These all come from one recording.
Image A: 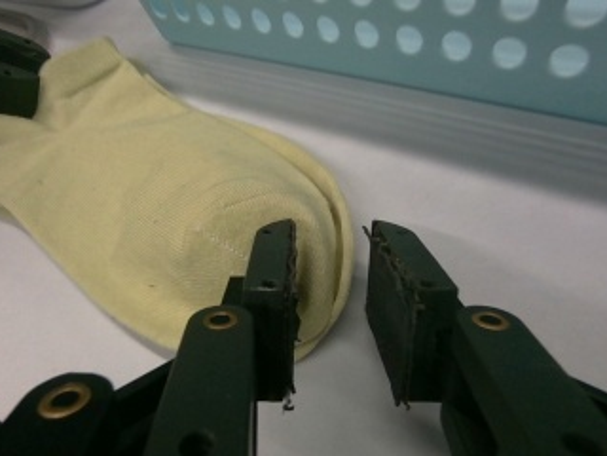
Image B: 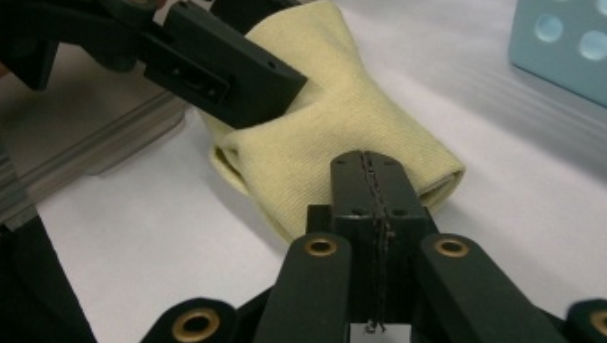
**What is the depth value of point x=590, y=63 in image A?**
Depth: 10.8 cm.

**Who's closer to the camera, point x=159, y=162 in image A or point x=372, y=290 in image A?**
Point x=372, y=290 in image A is closer.

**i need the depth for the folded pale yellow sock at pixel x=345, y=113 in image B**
Roughly 9.9 cm from the viewpoint.

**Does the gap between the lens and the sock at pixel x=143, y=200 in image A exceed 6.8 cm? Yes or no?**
Yes

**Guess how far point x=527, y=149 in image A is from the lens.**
Close to 12.6 cm.

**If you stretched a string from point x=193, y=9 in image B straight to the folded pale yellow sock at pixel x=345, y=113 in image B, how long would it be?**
Approximately 4.5 cm.

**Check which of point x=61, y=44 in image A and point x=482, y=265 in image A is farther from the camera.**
My answer is point x=61, y=44 in image A.

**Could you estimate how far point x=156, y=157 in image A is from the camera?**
Estimated at 14.7 cm.

